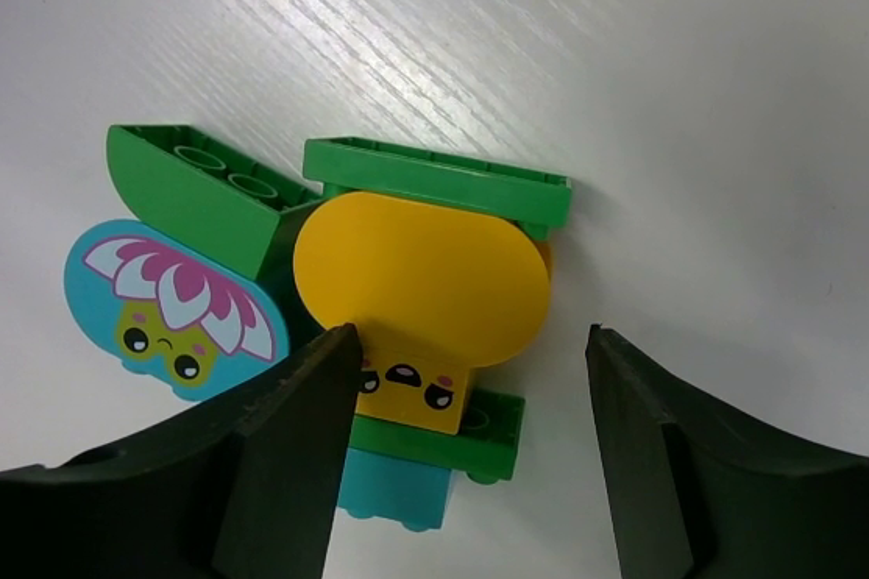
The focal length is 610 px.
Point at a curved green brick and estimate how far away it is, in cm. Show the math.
Location: (194, 189)
Edge pixels: (106, 142), (292, 241)
Span in pixels = sqrt((292 - 106)^2 + (241 - 142)^2) = 211 px
Real span ≈ 5.1 cm
Depth = focal length * real span / span in pixels = 610 * 5.1 / 211 = 14.7 cm
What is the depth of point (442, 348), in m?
0.15
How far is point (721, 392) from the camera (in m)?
0.18
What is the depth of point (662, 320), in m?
0.17
